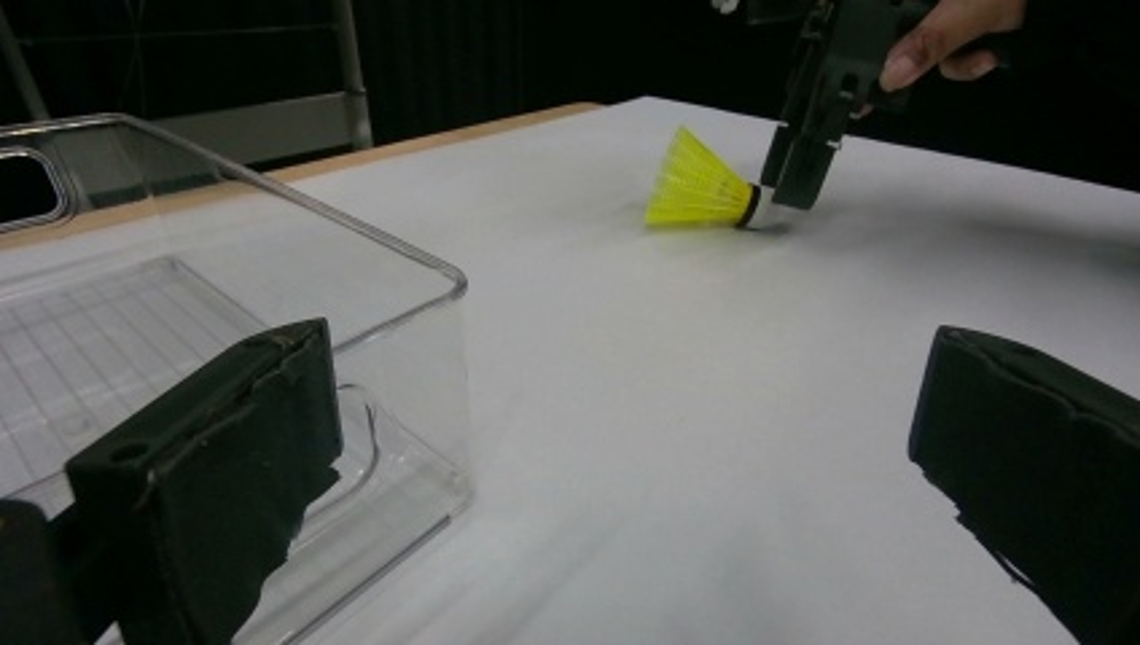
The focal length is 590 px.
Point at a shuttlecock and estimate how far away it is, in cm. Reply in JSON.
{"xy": [695, 186], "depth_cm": 36.0}
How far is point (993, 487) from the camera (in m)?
0.074
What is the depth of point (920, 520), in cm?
18.9
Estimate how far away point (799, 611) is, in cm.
16.1
